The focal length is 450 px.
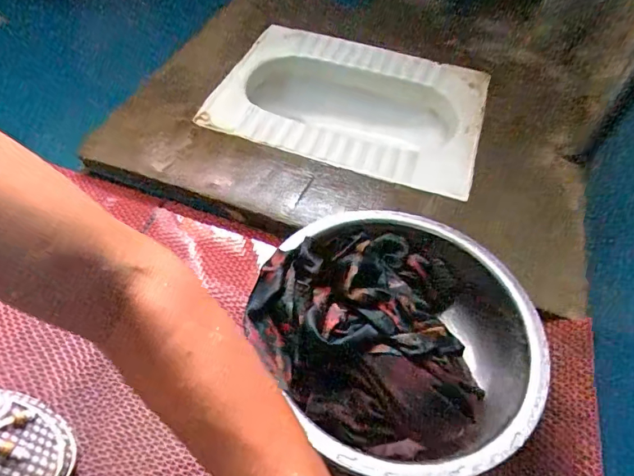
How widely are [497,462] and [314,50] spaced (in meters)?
0.823

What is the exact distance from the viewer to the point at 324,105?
3.105 ft

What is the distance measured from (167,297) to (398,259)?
374 mm

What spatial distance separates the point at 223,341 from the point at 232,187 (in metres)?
0.468

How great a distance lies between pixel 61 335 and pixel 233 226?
0.280 metres

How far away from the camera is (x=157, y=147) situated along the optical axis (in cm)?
73.1

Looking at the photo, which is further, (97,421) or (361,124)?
(361,124)

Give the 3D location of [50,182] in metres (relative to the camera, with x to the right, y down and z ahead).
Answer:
(-0.141, -0.030, 0.235)

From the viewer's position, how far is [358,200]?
70.6 centimetres

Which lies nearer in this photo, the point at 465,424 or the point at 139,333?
the point at 139,333

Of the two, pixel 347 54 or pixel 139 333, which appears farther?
pixel 347 54

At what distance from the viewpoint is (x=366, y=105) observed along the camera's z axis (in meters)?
0.961

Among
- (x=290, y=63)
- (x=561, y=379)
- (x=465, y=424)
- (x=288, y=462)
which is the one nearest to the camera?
(x=288, y=462)

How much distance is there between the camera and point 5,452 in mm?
433

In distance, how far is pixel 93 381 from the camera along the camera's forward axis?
53.3 centimetres

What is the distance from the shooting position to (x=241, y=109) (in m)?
0.860

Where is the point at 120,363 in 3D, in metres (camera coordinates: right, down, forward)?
(-0.113, 0.072, 0.255)

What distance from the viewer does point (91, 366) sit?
0.539m

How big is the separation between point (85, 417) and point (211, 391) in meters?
0.353

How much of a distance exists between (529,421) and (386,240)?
0.259 metres

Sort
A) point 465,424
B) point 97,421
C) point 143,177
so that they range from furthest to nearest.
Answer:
1. point 143,177
2. point 97,421
3. point 465,424

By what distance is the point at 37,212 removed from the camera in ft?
0.736

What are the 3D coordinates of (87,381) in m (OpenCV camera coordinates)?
(-0.274, 0.171, 0.532)
